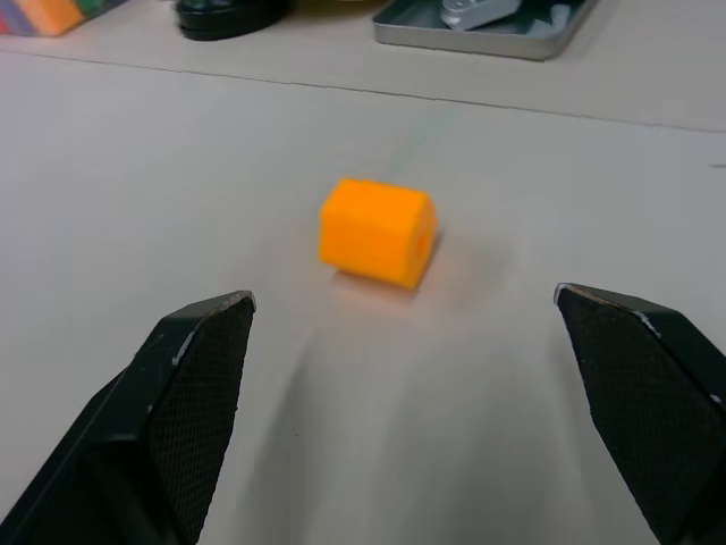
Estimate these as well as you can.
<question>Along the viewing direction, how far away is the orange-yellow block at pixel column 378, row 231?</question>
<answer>around 0.127 m</answer>
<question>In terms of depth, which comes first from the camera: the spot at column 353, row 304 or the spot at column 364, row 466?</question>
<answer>the spot at column 364, row 466</answer>
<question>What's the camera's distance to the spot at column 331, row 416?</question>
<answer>around 0.121 m</answer>
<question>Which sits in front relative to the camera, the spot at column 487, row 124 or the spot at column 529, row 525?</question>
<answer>the spot at column 529, row 525</answer>
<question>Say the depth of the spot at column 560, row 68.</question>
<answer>around 0.234 m</answer>
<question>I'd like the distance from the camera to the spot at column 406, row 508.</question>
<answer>around 0.102 m</answer>
